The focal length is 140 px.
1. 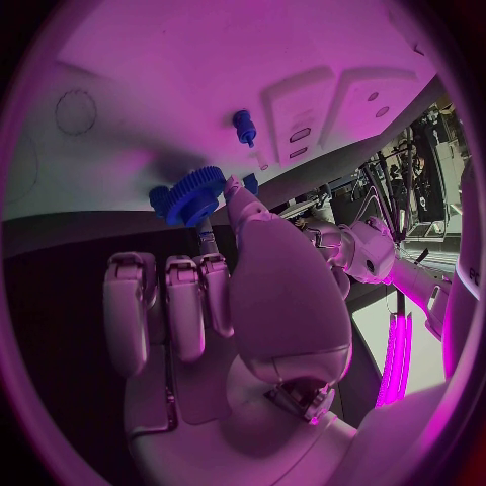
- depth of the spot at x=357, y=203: 108.2 cm
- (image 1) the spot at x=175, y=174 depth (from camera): 11.4 cm
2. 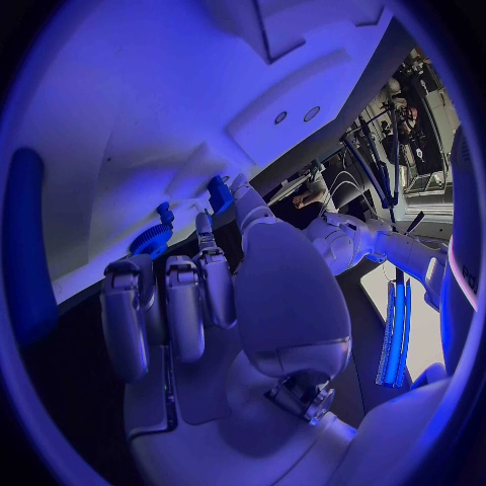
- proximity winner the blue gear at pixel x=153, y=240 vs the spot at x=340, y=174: the blue gear at pixel x=153, y=240
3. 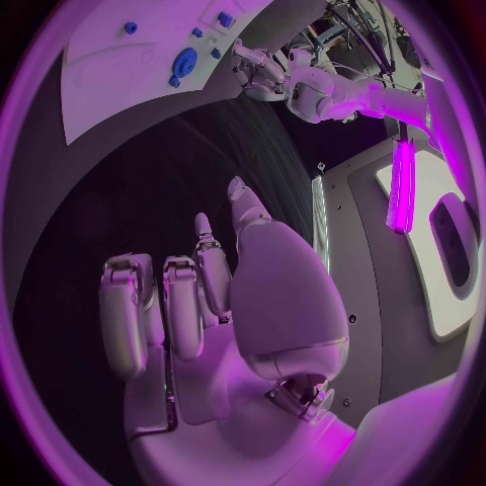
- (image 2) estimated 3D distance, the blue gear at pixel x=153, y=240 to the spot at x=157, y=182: 7.8 cm
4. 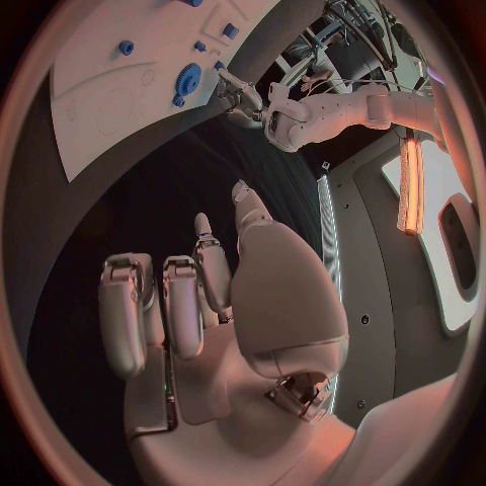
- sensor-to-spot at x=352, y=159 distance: 199.9 cm
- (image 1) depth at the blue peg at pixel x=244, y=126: 8.0 cm
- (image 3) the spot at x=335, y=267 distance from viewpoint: 135.2 cm
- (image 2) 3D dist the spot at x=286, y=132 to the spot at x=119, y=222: 17.8 cm
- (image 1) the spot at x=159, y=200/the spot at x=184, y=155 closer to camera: the spot at x=184, y=155
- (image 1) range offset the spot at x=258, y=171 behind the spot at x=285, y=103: 10.9 cm
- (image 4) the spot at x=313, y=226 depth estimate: 174.5 cm
